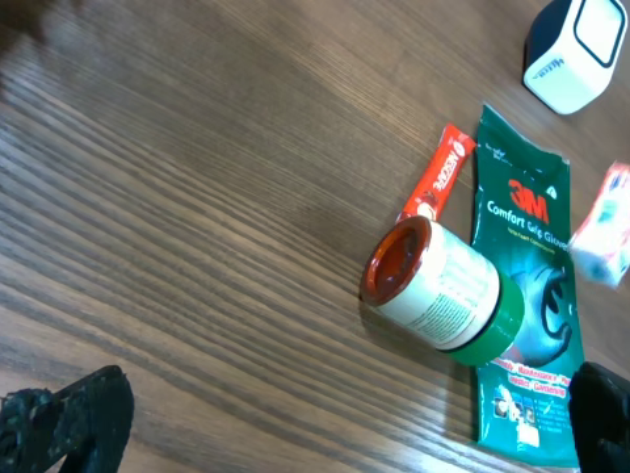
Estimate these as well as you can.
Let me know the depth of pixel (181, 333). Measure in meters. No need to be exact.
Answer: 0.22 m
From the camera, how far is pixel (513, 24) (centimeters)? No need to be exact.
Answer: 51 cm
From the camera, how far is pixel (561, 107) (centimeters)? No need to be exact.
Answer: 48 cm
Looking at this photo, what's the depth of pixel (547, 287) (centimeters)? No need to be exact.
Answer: 35 cm
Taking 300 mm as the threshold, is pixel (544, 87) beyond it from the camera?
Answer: yes
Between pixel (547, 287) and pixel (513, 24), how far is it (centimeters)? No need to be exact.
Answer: 35 cm
